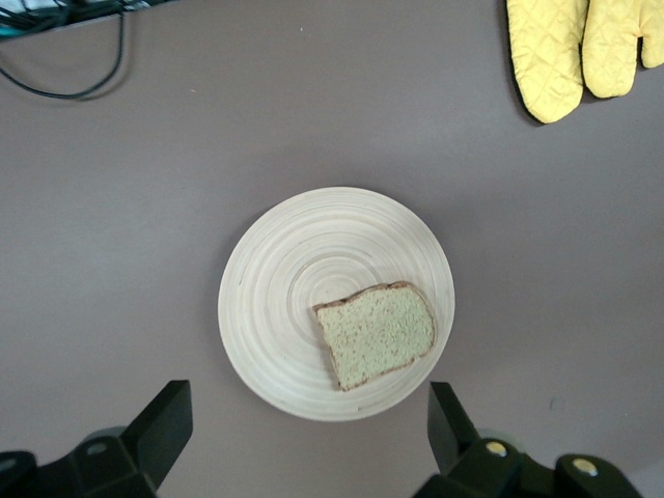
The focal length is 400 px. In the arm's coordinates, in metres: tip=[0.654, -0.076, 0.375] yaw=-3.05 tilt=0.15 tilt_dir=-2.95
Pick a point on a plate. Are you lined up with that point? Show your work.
Plate: pixel (281, 270)
Spot straight below the gripper: (286, 281)
Gap right in the picture ≈ -0.007 m
Gap up in the picture ≈ 0.017 m
Picture right, in the arm's axes = (cos(yaw), sin(yaw)) = (cos(-3.05), sin(-3.05)) = (-0.996, -0.091)
Picture up, in the arm's axes = (-sin(yaw), cos(yaw)) = (0.091, -0.996)
Move = gap right * picture right + gap up * picture up = -0.007 * (-0.996, -0.091) + 0.017 * (0.091, -0.996) = (0.009, -0.016) m
Goal = tip + move = (0.654, -0.076) + (0.009, -0.016) = (0.663, -0.092) m
Length of the move = sqrt(0.009^2 + (-0.016)^2) = 0.018 m
Lined up (within 0.02 m)? 0.018 < 0.02, so yes
